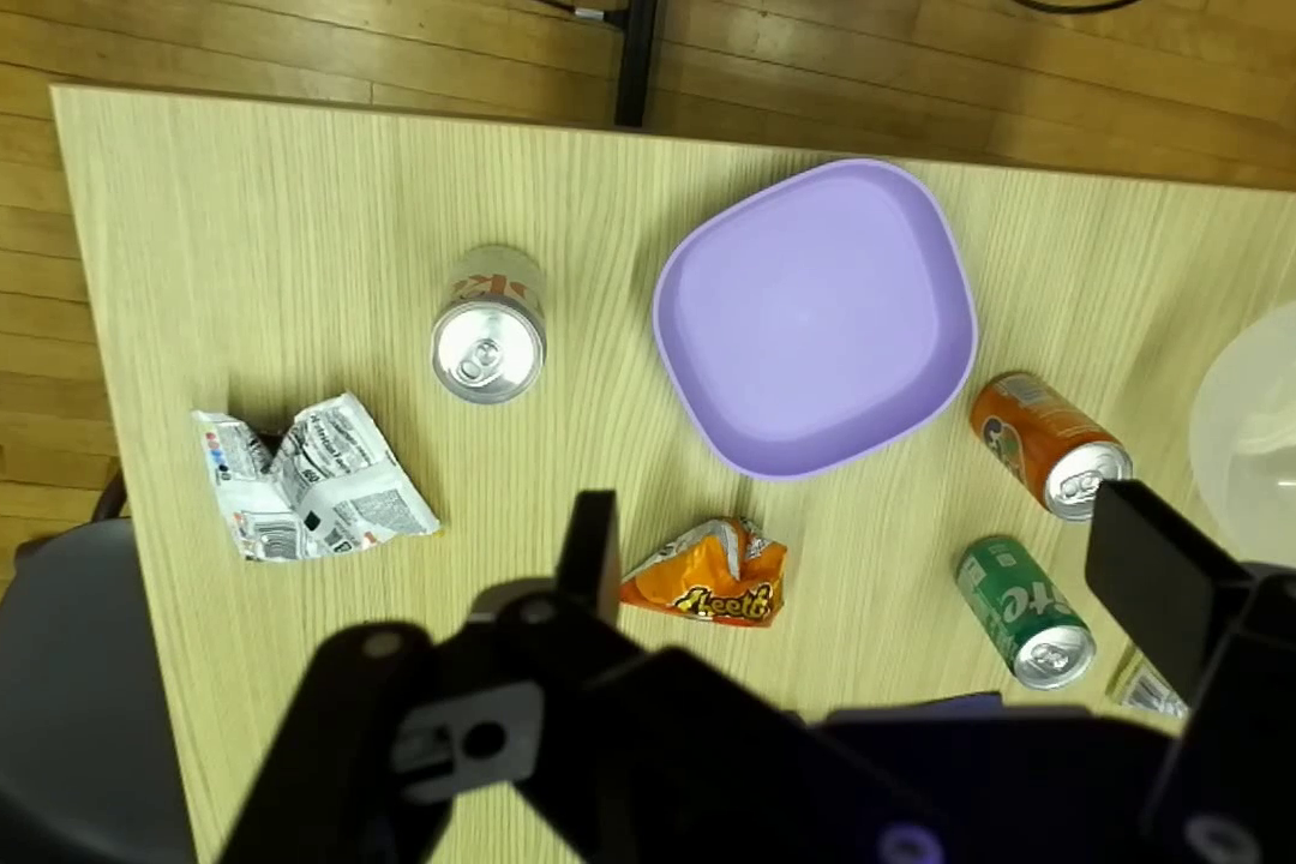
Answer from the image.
Operator: In a top-to-bottom list of what's in the photo, would the green Sprite can at [1023, 611] be placed after the orange soda can at [1037, 433]?
Robot: Yes.
Operator: Trimming the image upward from its lower edge, which of the orange soda can at [1037, 433] or the green Sprite can at [1023, 611] is the last to be trimmed off?
Robot: The orange soda can.
Operator: Suppose the image were accidentally flipped left-to-right. On which side of centre would the orange soda can at [1037, 433] then be, left or right?
Robot: Left.
